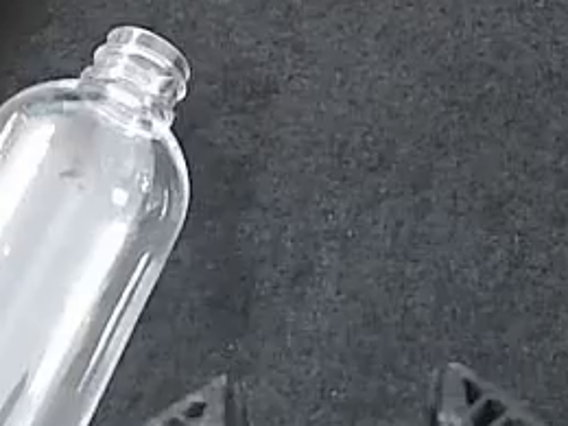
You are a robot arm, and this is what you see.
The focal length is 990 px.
| depth of the spot at column 551, row 143 | 205 millimeters. |
| the spot at column 108, row 250 range from camera | 173 millimeters. |
| depth of the spot at column 433, row 280 | 194 millimeters. |
| the spot at column 108, row 250 to the spot at column 210, row 86 dist | 62 millimeters. |
| proximity winner the spot at column 44, row 9 vs the spot at column 86, row 219 | The spot at column 86, row 219. |
| front-most of the spot at column 71, row 234, the spot at column 210, row 86 | The spot at column 71, row 234. |
